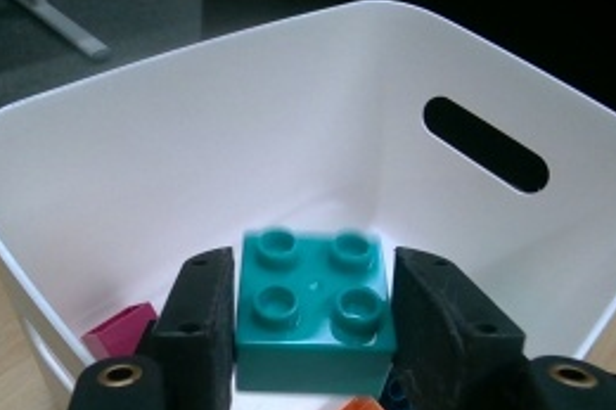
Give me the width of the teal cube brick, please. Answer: about 0.026 m
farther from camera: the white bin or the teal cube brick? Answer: the white bin
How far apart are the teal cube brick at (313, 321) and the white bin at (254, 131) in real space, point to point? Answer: about 0.211 m
